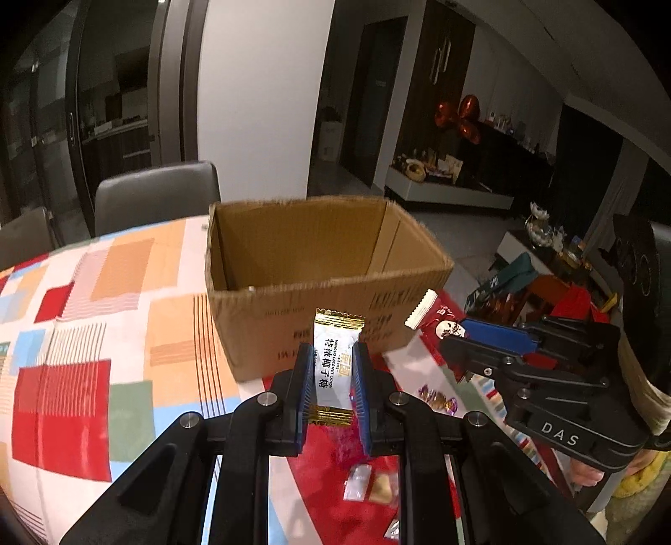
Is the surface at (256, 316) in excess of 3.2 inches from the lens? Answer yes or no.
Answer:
yes
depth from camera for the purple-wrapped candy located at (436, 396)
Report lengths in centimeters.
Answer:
The depth is 27.3 centimeters.
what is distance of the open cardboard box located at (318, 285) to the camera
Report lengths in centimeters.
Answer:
The depth is 19.3 centimeters.
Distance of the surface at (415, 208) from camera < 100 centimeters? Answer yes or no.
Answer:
no
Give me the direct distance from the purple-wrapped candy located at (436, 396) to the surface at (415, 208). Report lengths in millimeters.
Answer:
About 2424 millimeters apart.
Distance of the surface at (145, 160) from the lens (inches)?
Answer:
Somewhere near 86.7 inches.
